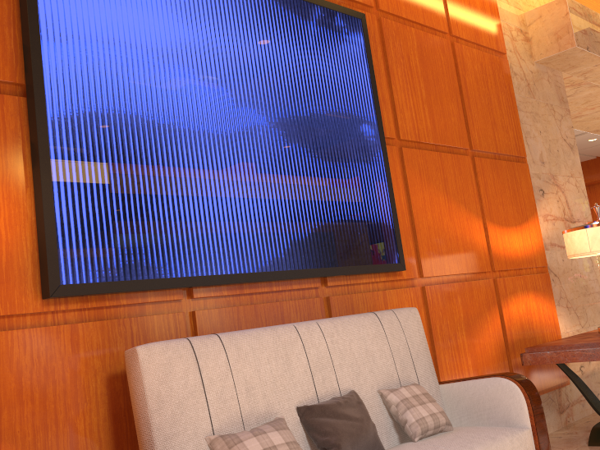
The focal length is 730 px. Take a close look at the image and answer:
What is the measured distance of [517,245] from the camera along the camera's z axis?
16.1ft

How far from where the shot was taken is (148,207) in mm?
2768

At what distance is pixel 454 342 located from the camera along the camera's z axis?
415 cm

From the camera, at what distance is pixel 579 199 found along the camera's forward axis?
592 cm

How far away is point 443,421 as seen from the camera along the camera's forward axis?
10.1ft

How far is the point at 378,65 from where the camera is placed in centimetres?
415

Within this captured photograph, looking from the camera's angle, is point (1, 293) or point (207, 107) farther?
point (207, 107)

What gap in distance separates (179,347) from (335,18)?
2107mm

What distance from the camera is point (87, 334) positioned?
2550 mm

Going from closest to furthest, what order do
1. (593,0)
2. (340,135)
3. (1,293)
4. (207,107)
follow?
(1,293)
(207,107)
(340,135)
(593,0)

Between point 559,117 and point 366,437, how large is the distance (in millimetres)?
4059

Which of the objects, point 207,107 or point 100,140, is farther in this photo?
point 207,107

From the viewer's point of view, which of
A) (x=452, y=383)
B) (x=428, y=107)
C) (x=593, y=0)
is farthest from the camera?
(x=593, y=0)

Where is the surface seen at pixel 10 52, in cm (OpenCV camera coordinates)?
(-101, -60, 254)

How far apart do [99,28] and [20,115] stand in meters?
0.48

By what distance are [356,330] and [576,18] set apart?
383cm

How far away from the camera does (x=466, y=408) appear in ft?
11.0

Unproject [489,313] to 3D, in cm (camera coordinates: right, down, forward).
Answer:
(117, 54, 448)

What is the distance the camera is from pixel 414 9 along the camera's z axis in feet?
14.9

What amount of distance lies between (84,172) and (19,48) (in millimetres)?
488

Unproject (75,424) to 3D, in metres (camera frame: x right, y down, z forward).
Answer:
(-0.75, 0.66, 2.46)

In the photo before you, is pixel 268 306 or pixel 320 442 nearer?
pixel 320 442

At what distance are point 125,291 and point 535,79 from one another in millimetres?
4260
